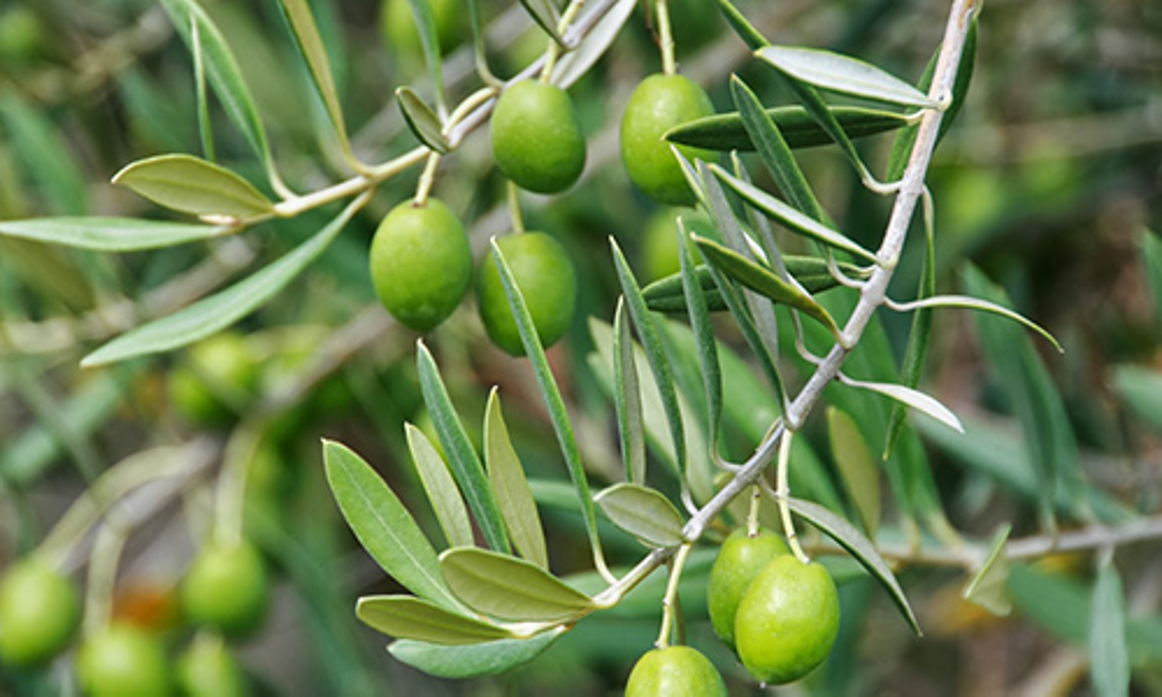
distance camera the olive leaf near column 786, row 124 Estimated at 32.6 centimeters.
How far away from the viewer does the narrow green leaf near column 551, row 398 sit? Its depth is about 30.9 centimeters.
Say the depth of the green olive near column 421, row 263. Maybe 34.4 centimeters.
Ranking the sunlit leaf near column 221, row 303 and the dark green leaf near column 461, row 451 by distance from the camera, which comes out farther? That's the sunlit leaf.
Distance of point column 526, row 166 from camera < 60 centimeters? yes
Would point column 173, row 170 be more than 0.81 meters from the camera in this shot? no
